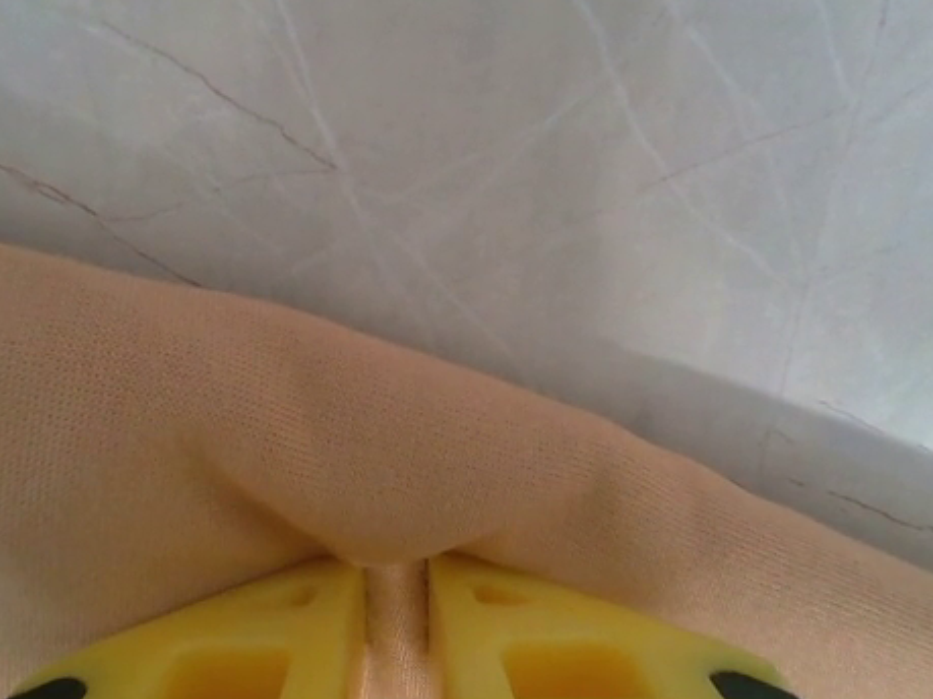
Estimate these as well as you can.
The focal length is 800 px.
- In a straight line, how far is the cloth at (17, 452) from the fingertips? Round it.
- about 0.05m
